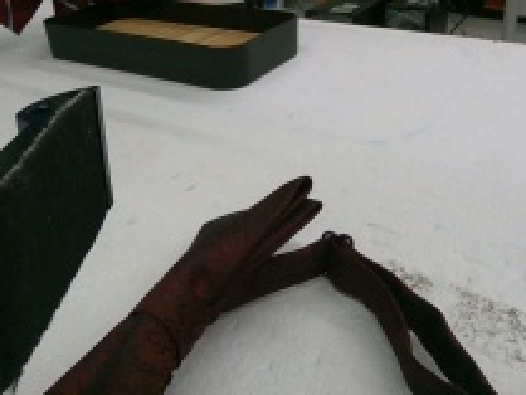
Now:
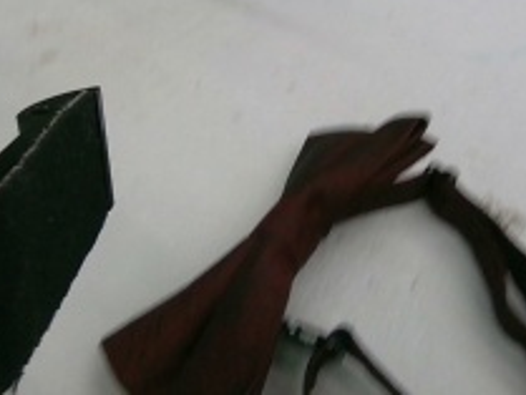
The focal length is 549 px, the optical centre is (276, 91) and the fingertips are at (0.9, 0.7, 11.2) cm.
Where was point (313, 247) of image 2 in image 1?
[199, 330]
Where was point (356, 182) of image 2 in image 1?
[241, 248]
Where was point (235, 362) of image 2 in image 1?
out of view
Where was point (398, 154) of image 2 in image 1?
[286, 215]
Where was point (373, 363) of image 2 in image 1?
out of view
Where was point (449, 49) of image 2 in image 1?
[346, 138]
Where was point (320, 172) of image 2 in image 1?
[205, 247]
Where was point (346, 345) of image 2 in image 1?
out of view
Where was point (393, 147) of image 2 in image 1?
[279, 207]
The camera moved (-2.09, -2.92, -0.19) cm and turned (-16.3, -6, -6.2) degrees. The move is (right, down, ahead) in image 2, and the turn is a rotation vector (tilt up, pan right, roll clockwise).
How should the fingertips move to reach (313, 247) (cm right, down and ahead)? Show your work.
Same point in image 1: (199, 330)
Lens distortion: small
Corrected for the turn = (199, 330) rotated by (16.3, 6, 6.2) degrees = (246, 154)
Parallax in y = 154 − 247 = -93 px
Pixels from centre = 154 − 91 = 63 px
Depth = (focal length × move down − pixels from centre × move ahead) / parallax = (549 × (-2.92) − 63 × (-0.19)) / (-93) = (-1603.08 − (-11.97)) / (-93) = -1591.11 / (-93) = 17.1 cm
Right of the camera = (x − centre x) × depth / focal length = (313 − 276) × 17.1 / 549 = 1.2 cm
Down from the camera = (y − centre y) × depth / focal length = (247 − 91) × 17.1 / 549 = 4.9 cm
Offset = (right, down, depth) − fingertips = (1.2, 4.9, 17.1) − (0.9, 0.7, 11.2) = (0.3, 4.2, 5.9) cm
Between the fingers? no
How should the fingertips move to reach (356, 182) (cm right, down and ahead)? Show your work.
Same point in image 1: (241, 248)
Lens distortion: small
Corrected for the turn = (241, 248) rotated by (16.3, 6, 6.2) degrees = (291, 86)
Parallax in y = 86 − 182 = -96 px
Pixels from centre = 86 − 91 = -5 px
Depth = (focal length × move down − pixels from centre × move ahead) / parallax = (549 × (-2.92) − (-5) × (-0.19)) / (-96) = (-1603.08 − 0.95) / (-96) = -1604.03 / (-96) = 16.7 cm
Right of the camera = (x − centre x) × depth / focal length = (356 − 276) × 16.7 / 549 = 2.4 cm
Down from the camera = (y − centre y) × depth / focal length = (182 − 91) × 16.7 / 549 = 2.8 cm
Offset = (right, down, depth) − fingertips = (2.4, 2.8, 16.7) − (0.9, 0.7, 11.2) = (1.5, 2.1, 5.5) cm
Between the fingers? no
